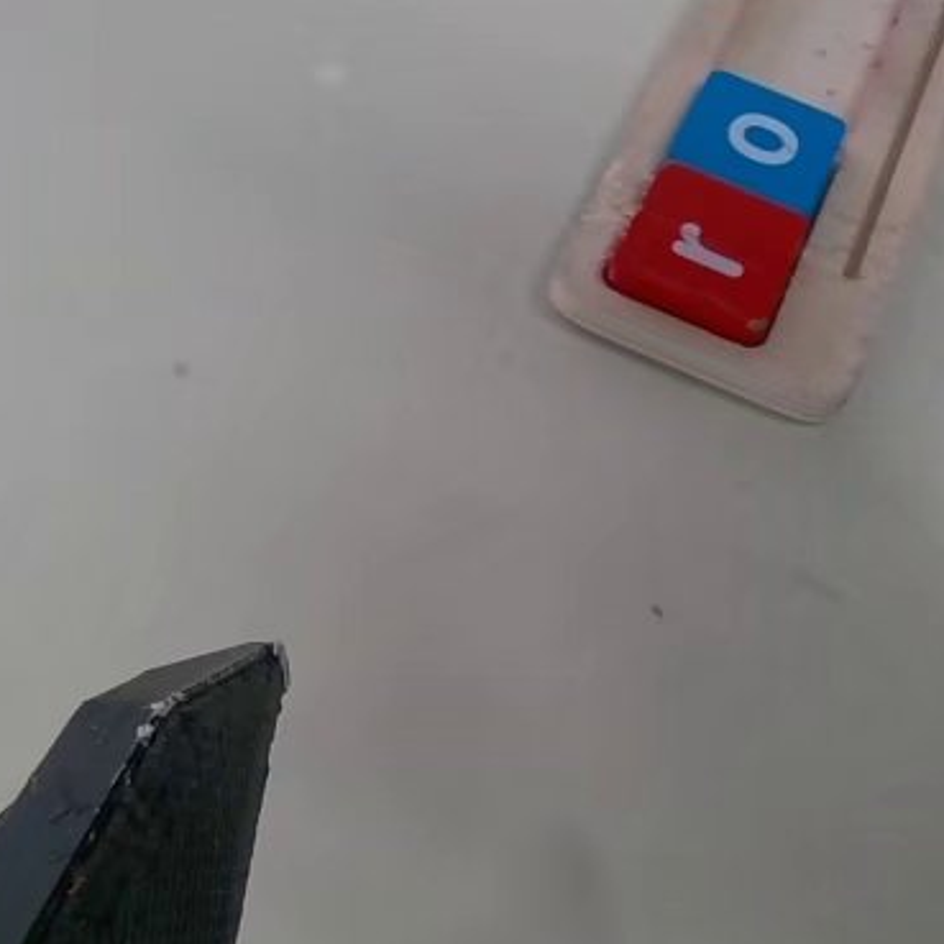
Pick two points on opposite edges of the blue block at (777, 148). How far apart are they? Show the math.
Real size ≈ 3.2 cm
Endpoints: (688, 111), (833, 171)
Size in the image = √((833 − 688)² + (171 − 111)²) = 157 px
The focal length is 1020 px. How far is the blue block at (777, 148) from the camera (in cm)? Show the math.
Distance = focal length × real size / size in the image = 1020 × 3.2 / 157 = 20.8 cm
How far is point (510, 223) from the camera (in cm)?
19.2
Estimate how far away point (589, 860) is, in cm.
14.6
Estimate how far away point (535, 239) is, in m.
0.192
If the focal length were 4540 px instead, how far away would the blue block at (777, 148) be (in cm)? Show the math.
Distance = focal length × real size / size in the image = 4540 × 3.2 / 157 = 92.5 cm
